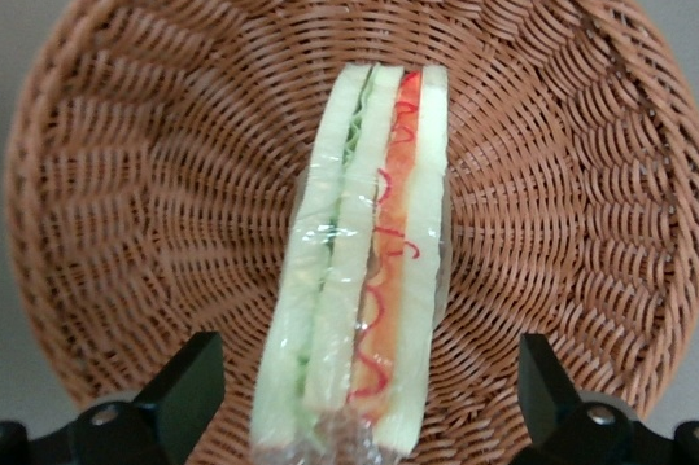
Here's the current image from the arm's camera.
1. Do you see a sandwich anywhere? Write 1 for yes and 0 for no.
1
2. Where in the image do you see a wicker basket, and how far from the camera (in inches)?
(617,123), 8.5 inches
